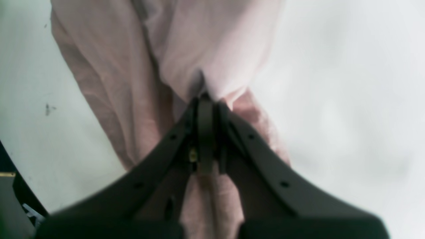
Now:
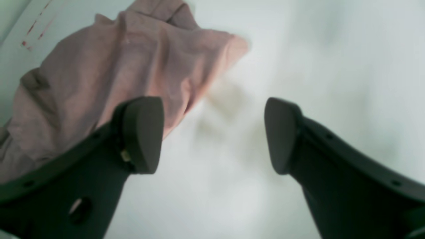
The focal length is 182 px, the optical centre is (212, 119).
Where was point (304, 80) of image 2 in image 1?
out of view
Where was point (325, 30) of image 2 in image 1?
out of view
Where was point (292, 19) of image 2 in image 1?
out of view
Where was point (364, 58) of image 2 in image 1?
out of view
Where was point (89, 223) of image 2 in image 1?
on the gripper
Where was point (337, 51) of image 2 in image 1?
out of view
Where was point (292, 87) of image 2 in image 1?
out of view
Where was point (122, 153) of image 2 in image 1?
on the gripper
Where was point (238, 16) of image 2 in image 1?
out of view
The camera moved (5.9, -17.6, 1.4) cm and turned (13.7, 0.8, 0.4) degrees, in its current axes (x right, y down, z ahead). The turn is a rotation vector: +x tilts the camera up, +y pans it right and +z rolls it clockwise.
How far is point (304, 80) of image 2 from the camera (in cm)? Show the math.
Match in image 1: out of view, so can't triangulate
Depth by eye ≈ 16.4 cm
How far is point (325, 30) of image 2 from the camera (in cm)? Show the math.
Match in image 1: out of view, so can't triangulate
Depth by eye ≈ 17.2 cm
